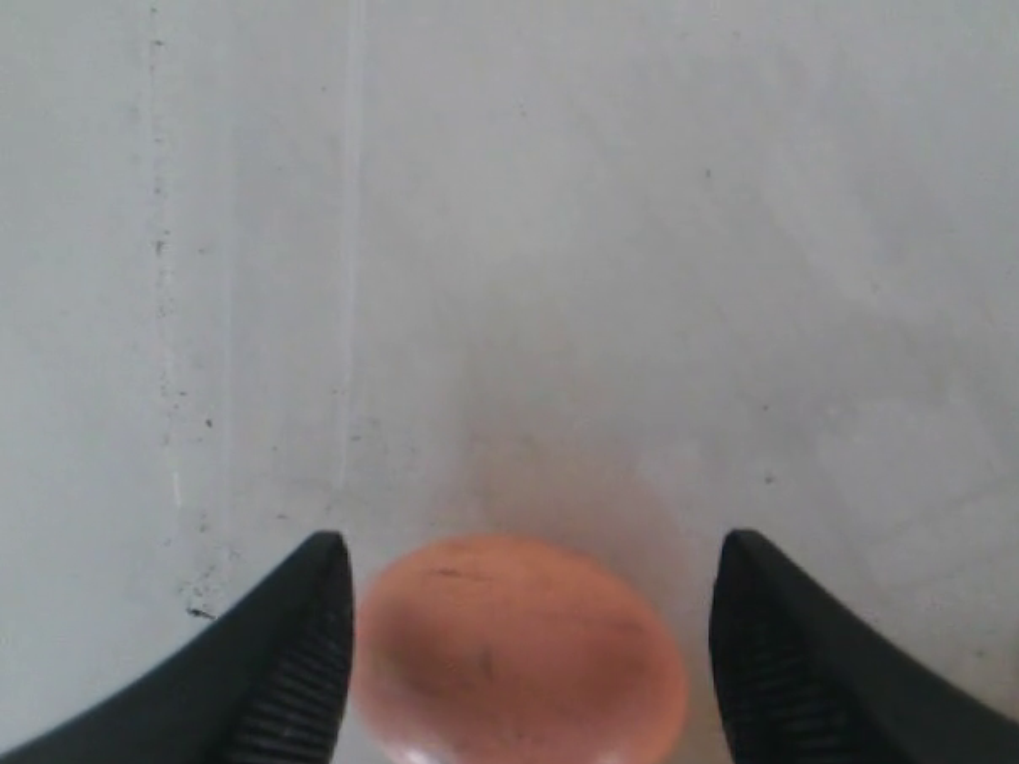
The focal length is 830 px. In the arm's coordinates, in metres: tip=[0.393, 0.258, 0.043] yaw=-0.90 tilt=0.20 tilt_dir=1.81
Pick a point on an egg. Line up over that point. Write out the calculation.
Egg: pixel (515, 667)
Spot straight below the gripper: (546, 552)
Gap right in the picture ≈ -0.001 m
Gap up in the picture ≈ -0.013 m
Picture right, in the arm's axes = (cos(yaw), sin(yaw)) = (cos(-0.90), sin(-0.90)) = (0.622, -0.783)
Picture up, in the arm's axes = (-sin(yaw), cos(yaw)) = (0.783, 0.622)
Move = gap right · picture right + gap up · picture up = -0.001 · (0.622, -0.783) + (-0.013) · (0.783, 0.622) = (-0.011, -0.007) m
Target = tip + move = (0.393, 0.258) + (-0.011, -0.007) = (0.382, 0.251) m
Length of the move = √((-0.011)² + (-0.007)²) = 0.013 m
Already lined up (within 0.02 m)? 0.013 < 0.02, so yes
